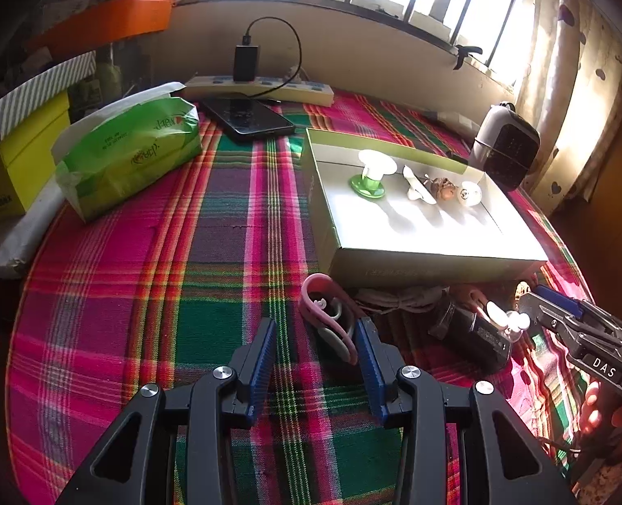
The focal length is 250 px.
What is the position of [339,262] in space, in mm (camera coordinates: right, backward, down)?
(15, -130, 5)

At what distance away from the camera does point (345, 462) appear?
0.090 meters

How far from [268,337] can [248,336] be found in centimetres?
2.6

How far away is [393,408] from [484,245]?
8.76 inches

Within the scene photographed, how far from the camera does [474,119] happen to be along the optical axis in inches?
21.43

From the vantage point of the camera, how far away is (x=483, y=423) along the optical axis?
1.85 inches

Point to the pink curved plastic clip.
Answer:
[327, 321]

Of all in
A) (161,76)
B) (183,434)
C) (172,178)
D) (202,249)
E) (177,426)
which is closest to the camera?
(177,426)

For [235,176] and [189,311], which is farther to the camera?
[235,176]

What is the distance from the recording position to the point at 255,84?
33.7cm

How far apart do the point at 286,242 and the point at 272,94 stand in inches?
12.21

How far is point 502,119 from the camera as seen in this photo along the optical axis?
248mm

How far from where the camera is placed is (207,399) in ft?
0.206

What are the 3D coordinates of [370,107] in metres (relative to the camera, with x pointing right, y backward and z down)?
(0.118, -0.437, -0.293)

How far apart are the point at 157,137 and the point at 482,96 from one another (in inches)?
30.43

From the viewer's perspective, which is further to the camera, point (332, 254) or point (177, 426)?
point (332, 254)

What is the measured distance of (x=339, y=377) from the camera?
0.120 meters

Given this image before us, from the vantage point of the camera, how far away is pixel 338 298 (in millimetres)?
136
